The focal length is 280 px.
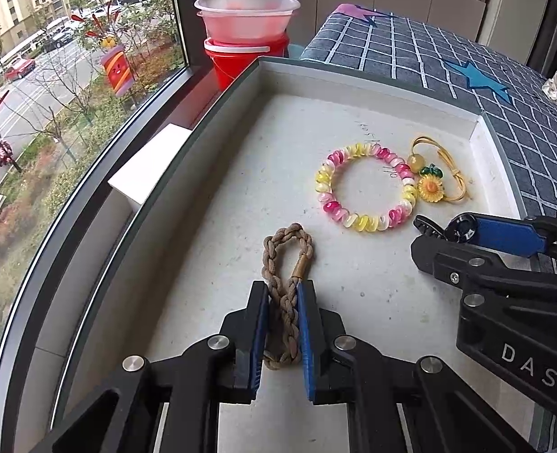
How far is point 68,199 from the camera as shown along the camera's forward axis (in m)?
0.653

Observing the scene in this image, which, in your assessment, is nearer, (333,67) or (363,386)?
(363,386)

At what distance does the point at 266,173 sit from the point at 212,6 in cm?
109.4

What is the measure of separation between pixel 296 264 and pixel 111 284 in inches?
3.54

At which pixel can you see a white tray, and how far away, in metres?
[371,83], 0.202 metres

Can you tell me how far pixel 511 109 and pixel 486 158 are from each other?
0.196 m

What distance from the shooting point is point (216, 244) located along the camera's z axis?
0.149 meters

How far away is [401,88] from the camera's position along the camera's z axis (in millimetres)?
196

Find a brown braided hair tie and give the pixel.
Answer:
[286,257]

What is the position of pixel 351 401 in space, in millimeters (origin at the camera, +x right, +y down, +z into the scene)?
(20, 48, 63)

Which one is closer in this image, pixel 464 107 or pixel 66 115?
pixel 464 107

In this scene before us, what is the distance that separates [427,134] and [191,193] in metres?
0.193

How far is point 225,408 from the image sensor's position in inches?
4.09

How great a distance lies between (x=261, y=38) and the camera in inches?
32.43

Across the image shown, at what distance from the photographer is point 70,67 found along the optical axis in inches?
19.96

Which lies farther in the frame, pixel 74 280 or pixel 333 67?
pixel 74 280

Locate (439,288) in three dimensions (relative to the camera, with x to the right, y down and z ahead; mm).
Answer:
(87, 34, 131)

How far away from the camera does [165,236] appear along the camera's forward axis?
140 millimetres

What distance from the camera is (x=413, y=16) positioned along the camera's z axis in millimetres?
969
